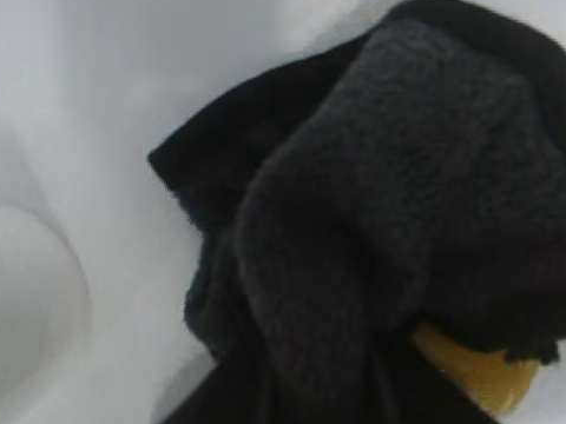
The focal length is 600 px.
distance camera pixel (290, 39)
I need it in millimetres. Roughly 110 millimetres
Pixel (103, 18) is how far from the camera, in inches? Roughly 4.6 inches
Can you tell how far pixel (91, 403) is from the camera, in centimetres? Roughly 13.2 centimetres
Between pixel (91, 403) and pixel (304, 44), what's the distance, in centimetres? Roughly 8.7 centimetres
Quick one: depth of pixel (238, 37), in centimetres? Roughly 11.3 centimetres
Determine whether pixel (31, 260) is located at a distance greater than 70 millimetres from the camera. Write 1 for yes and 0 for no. 1
